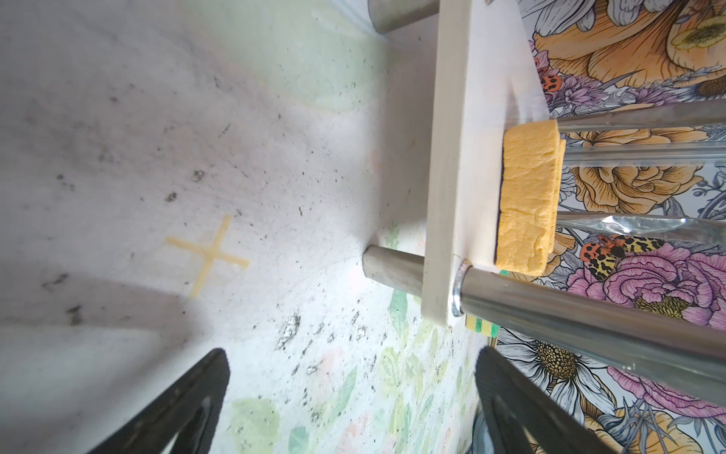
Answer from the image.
The z-distance from the camera to pixel (64, 247) is seven centimetres.
The range from the camera to pixel (632, 48) is forty-four centimetres.
In camera coordinates, pixel (308, 314) has a depth of fifteen centimetres.
